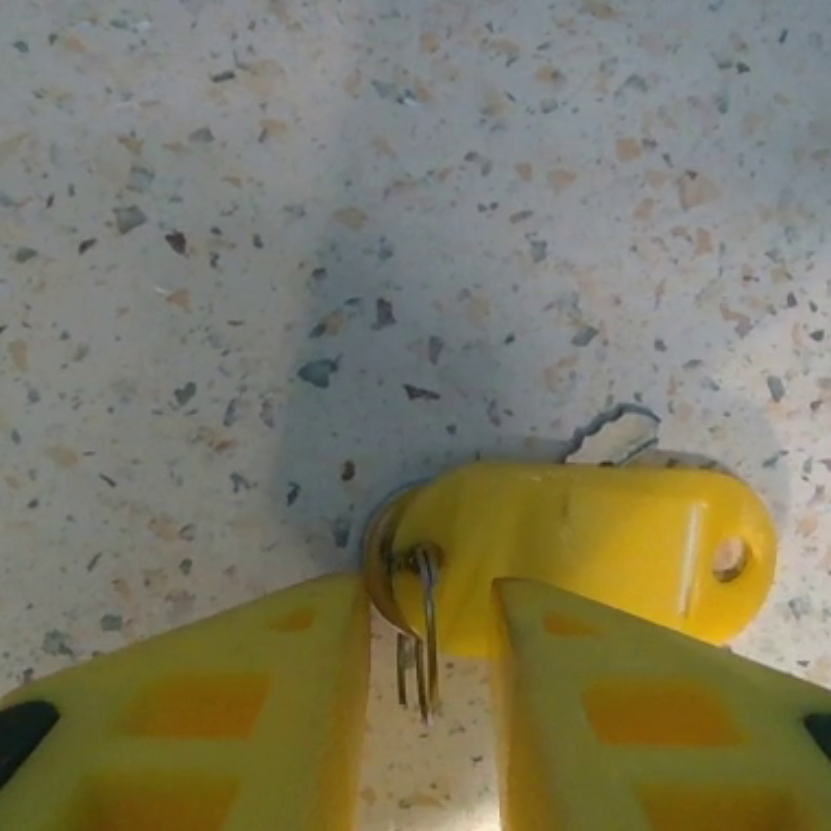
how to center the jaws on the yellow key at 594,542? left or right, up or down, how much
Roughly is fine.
right by 0.02 meters, then up by 0.00 meters
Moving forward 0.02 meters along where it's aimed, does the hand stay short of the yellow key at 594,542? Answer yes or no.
no
